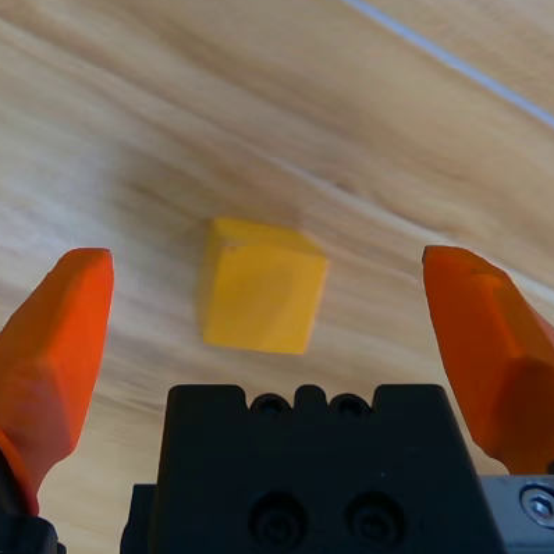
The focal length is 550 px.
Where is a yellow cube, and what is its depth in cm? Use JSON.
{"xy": [262, 280], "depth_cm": 19.3}
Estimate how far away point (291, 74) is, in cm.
21.4
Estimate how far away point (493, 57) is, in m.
0.226
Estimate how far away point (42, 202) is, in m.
0.211
